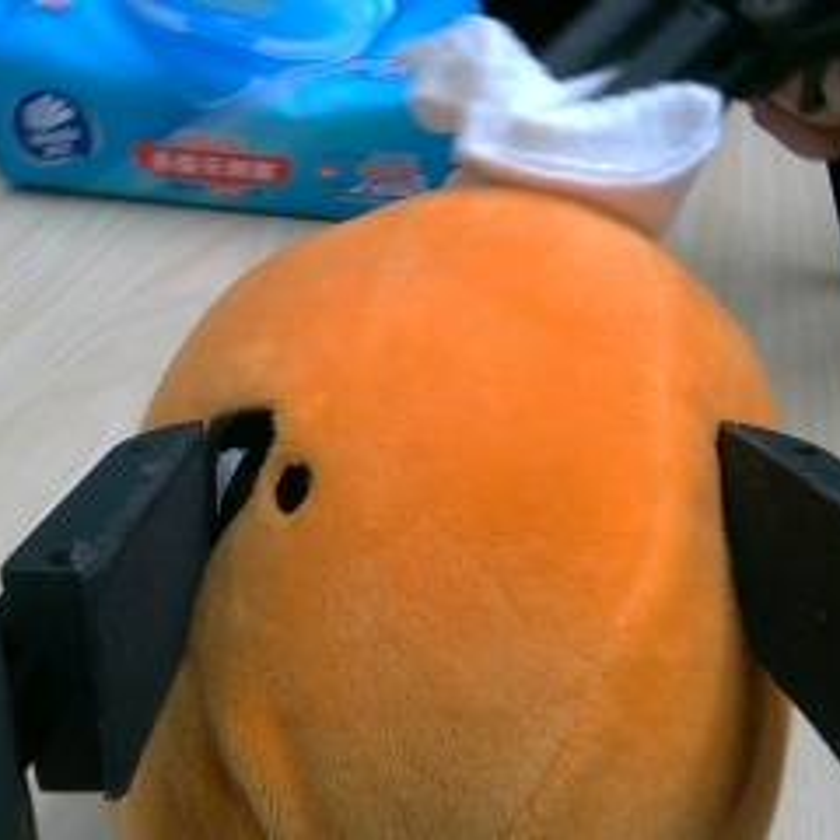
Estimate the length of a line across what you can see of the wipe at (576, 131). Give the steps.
True span ≈ 4.9 cm
Edge pixels: (415, 81), (699, 170)
Span in pixels = √((699 - 415)² + (170 - 81)²) = 298 px
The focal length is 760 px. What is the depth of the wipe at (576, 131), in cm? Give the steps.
Depth = focal length · true span / span in pixels = 760 · 4.9 / 298 = 12.5 cm
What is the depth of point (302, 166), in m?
0.283
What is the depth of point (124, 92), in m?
0.272
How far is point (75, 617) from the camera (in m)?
0.063
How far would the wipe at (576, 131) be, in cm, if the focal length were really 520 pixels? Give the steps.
Depth = focal length · true span / span in pixels = 520 · 4.9 / 298 = 8.6 cm
